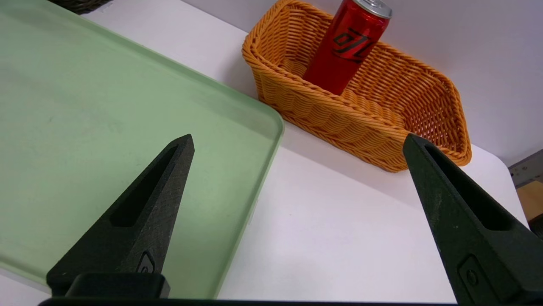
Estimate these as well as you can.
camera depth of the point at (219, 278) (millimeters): 236
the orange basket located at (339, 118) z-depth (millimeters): 322
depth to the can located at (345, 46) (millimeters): 300
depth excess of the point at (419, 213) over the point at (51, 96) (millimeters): 71
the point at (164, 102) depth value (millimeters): 329
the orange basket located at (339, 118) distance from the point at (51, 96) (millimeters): 313
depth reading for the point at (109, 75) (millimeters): 327
